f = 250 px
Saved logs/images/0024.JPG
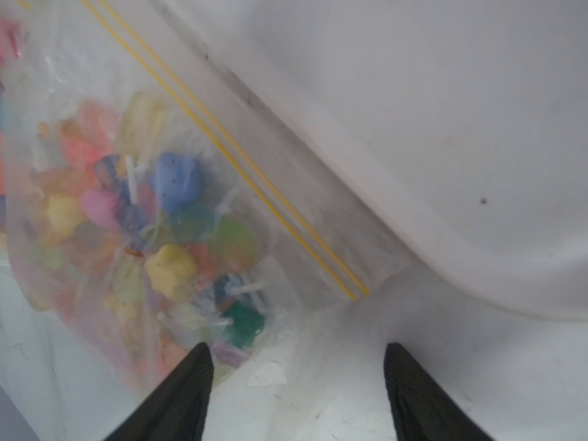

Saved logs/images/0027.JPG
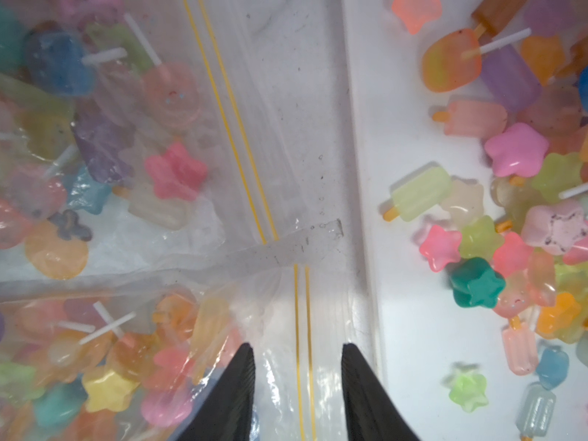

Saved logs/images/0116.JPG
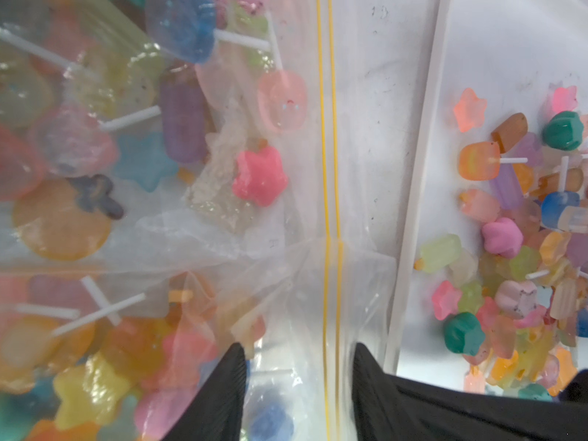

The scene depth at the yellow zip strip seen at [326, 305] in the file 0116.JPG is 12.6 centimeters.
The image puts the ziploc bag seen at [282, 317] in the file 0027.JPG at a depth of 13.4 centimeters.
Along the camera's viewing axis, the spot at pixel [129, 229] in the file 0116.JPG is 9.8 centimeters out.
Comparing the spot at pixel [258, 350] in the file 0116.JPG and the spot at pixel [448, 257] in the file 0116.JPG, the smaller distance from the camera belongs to the spot at pixel [258, 350] in the file 0116.JPG.
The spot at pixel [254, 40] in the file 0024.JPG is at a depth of 8.0 centimeters.
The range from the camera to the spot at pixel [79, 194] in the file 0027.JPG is 11.3 centimeters.
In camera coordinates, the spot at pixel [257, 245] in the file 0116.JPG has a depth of 11.1 centimeters.
